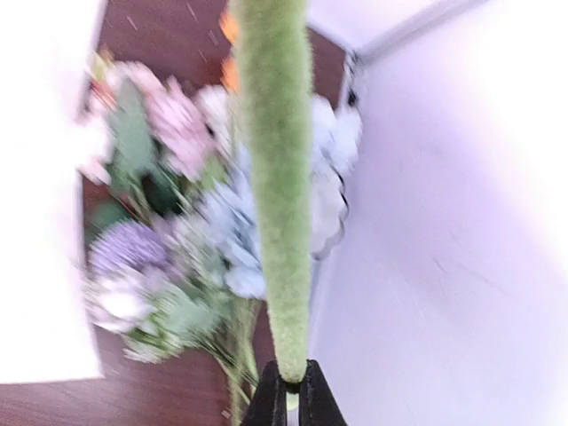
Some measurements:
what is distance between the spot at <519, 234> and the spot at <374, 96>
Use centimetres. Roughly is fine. about 33 cm
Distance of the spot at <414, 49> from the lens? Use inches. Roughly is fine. about 16 in
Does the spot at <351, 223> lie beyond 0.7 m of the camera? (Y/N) N
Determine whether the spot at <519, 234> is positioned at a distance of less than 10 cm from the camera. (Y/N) N
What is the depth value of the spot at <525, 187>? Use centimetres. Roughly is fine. about 23 cm
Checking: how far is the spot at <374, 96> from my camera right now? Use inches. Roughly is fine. about 18 in
